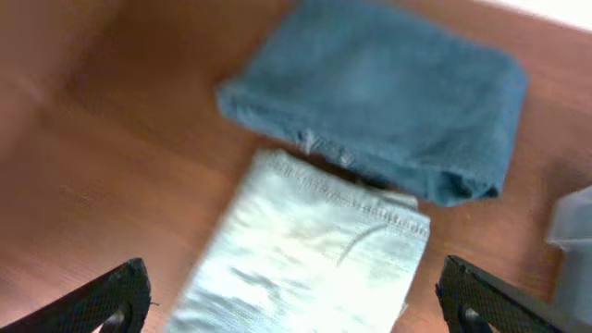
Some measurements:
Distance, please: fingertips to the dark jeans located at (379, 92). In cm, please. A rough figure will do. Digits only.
31
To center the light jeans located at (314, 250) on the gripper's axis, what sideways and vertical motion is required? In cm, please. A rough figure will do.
2 right, then 14 down
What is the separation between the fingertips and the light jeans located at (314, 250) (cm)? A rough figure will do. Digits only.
22
